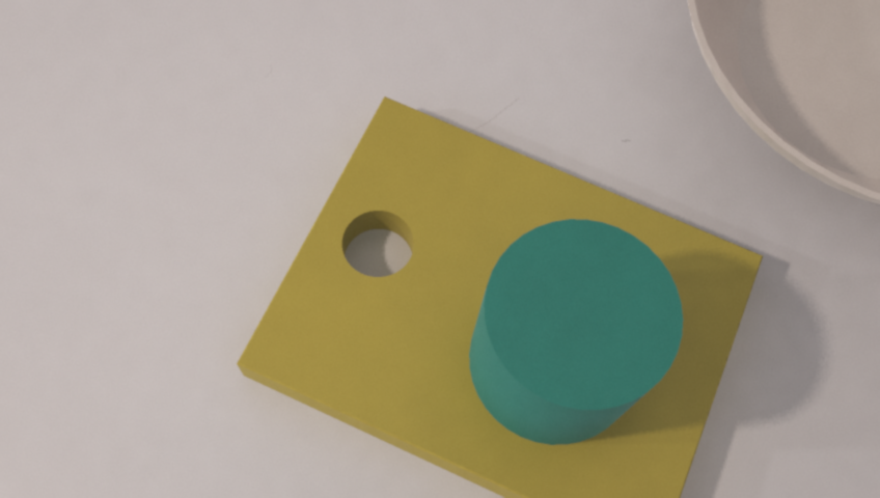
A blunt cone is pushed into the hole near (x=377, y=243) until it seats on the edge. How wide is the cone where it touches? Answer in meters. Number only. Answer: 0.02
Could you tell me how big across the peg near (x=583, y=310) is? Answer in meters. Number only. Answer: 0.05
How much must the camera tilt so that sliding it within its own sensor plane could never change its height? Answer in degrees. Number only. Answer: 22
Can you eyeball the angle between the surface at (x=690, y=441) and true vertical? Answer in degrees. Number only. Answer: 90
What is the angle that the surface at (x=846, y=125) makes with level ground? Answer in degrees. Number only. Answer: 0
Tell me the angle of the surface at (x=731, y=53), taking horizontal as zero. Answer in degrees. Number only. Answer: 46
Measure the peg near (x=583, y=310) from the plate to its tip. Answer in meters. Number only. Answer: 0.05
